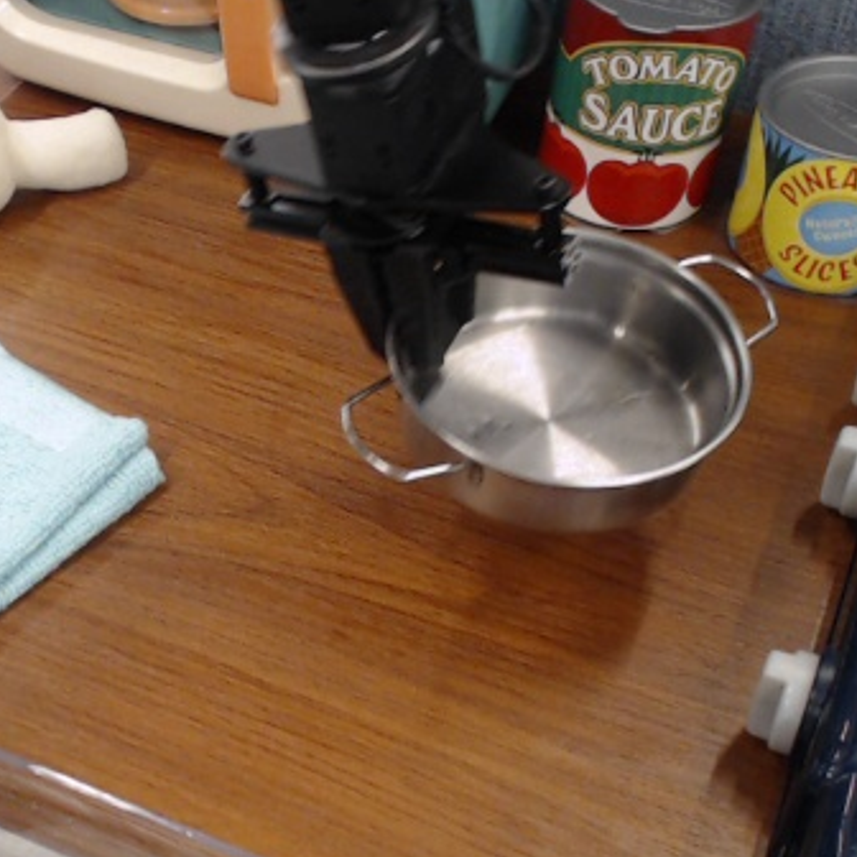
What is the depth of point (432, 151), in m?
0.402
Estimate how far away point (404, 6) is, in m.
0.370
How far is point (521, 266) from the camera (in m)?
0.413
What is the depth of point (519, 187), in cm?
39.6
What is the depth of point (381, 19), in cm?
36.5
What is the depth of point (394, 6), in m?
0.363
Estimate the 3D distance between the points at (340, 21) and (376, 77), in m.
0.016
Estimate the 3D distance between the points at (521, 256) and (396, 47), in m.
0.070
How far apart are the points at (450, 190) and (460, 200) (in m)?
0.005
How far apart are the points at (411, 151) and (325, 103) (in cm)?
2.5
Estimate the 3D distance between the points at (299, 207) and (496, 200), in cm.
6.7
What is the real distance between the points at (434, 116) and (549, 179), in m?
0.034
